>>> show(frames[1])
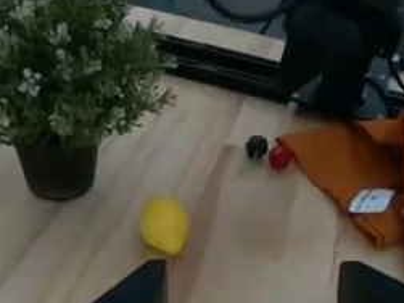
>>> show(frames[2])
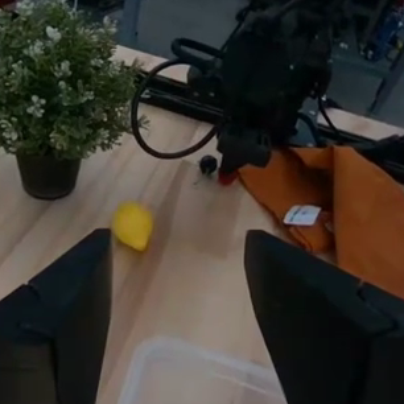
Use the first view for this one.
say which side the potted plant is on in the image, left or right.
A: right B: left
B
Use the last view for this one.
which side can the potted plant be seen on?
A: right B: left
B
